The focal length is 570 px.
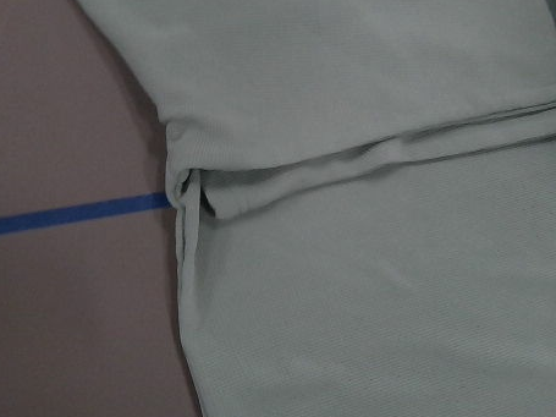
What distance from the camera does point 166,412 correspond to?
315 millimetres

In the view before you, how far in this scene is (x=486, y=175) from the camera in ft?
1.257

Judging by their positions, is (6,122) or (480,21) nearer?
(6,122)

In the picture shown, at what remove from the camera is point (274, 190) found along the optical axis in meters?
0.350

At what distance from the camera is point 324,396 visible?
0.329 metres

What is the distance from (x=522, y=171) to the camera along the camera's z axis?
388mm

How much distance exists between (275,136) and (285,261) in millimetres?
79

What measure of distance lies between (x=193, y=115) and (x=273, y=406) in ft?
0.593

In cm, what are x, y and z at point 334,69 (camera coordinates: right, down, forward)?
(3.8, -9.4, 38.2)

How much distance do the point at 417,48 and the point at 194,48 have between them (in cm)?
15.4

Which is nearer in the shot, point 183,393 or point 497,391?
point 183,393

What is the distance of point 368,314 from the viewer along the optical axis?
13.59 inches

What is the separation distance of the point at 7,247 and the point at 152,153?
9.6 cm

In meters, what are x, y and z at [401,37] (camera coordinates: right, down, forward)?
(0.087, -0.120, 0.397)

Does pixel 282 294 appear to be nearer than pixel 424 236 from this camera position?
Yes

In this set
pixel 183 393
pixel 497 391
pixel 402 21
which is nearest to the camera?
pixel 183 393

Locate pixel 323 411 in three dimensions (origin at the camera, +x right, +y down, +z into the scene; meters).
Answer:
(0.026, 0.117, 0.327)

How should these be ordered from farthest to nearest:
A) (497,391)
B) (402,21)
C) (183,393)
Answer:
(402,21), (497,391), (183,393)

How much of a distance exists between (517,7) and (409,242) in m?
0.206

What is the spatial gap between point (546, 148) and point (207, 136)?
238mm

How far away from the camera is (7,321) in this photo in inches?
12.32

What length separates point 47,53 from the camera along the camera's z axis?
352mm

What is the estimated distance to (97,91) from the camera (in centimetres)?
35.2
